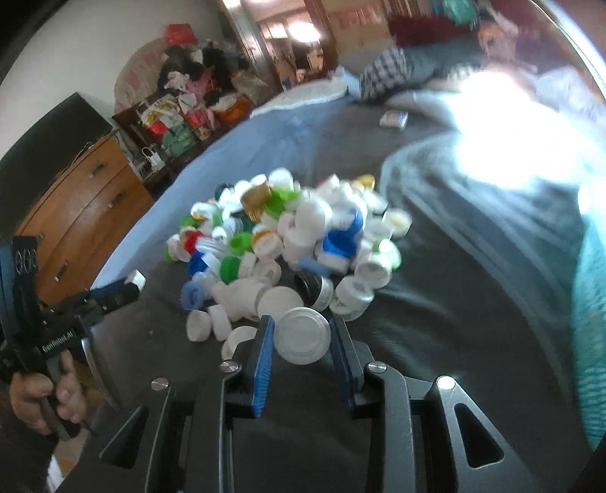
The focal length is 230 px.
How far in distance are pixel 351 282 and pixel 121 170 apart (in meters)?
1.175

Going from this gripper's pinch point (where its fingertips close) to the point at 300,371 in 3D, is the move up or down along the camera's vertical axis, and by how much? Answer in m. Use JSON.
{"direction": "down", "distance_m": 0.044}

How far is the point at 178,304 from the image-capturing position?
24.3 centimetres

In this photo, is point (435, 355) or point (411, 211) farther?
point (411, 211)

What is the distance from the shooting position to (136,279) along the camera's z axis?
0.592ft

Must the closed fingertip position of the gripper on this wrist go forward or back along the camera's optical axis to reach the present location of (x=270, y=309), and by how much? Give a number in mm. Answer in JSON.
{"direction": "forward", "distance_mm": 54}

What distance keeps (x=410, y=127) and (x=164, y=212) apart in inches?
22.28

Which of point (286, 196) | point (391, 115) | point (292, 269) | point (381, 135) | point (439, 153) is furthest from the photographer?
point (391, 115)

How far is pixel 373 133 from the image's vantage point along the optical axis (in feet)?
1.362

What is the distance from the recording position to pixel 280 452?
122 mm

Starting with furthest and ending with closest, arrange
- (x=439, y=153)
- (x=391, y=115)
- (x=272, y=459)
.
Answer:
(x=391, y=115)
(x=439, y=153)
(x=272, y=459)

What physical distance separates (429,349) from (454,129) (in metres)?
0.491

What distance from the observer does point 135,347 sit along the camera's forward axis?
0.220 m

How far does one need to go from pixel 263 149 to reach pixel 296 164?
0.478 feet

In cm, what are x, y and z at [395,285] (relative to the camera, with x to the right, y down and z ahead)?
(8.3, 2.0, 18.6)

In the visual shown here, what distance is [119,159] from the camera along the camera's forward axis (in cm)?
77.7

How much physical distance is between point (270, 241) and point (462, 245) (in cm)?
19.6

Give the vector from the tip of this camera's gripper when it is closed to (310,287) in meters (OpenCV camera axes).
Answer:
(0.008, -0.017, 0.055)

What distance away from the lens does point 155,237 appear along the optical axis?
0.381m

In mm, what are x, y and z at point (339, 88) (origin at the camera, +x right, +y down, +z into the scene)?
(166, -689, 729)

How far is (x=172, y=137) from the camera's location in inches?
44.46

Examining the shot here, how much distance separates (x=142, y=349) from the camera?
0.215m

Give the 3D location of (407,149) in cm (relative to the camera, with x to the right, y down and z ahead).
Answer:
(19.0, -19.5, 34.0)

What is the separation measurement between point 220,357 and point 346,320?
11.3cm

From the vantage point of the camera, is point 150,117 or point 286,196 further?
point 150,117

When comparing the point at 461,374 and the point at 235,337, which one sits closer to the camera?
the point at 461,374

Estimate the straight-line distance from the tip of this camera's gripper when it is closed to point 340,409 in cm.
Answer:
6.9
